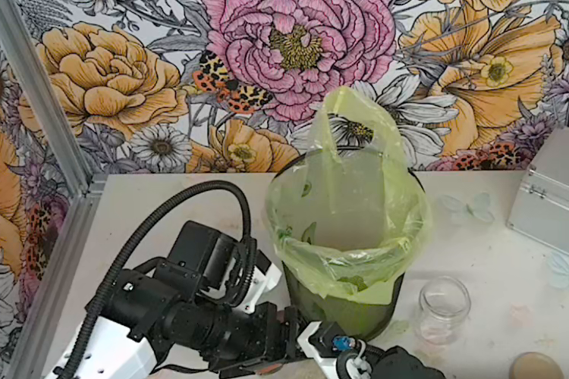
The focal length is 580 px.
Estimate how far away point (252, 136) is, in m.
1.202
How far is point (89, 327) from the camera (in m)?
0.484
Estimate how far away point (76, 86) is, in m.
1.100
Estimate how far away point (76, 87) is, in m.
1.102
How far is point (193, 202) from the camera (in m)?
0.580
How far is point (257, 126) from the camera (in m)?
1.181
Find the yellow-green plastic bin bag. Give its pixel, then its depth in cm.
(349, 214), 98.7 cm
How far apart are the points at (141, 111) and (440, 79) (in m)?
0.593
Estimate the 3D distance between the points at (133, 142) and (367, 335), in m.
0.646
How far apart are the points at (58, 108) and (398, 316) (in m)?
0.770
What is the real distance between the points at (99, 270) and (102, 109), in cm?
32.1
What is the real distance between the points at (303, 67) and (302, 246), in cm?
44.1
